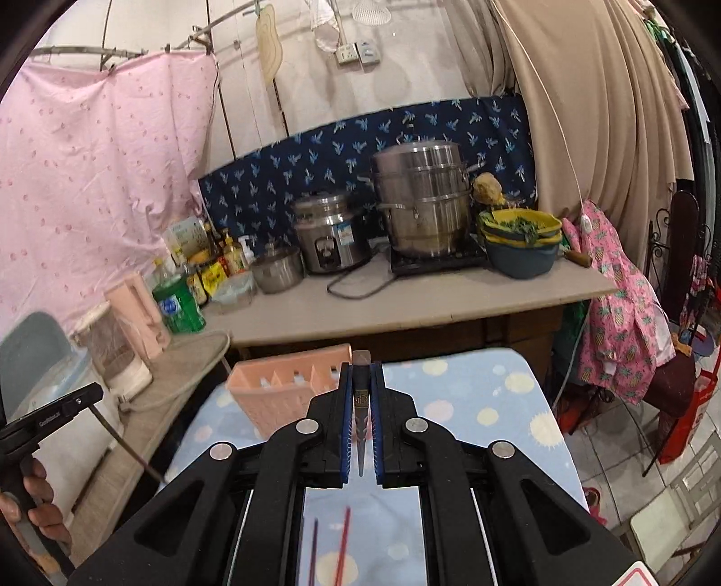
From where the camera is, is the surface at [309, 346] the more distant one compared to the surface at [417, 523]? Yes or no? -> yes
How far away does the surface at [357, 187] sit from the point where this was shot (centimetres)? Roughly is fine. Tell me briefly. -> I'd say 105 centimeters.
how far away is the surface at [159, 134] from the camera in this shot
Give it in centimetres. Roughly is fine. Tell me briefly. -> 73 centimeters from the camera.
Does the surface at [193, 159] sit beyond the 50 centimeters mark from the camera? Yes or no? -> yes
What's the distance to the surface at [248, 221] from the camera position (centimetres)? Roughly is fine. Tell me briefly. -> Roughly 118 centimeters from the viewpoint.
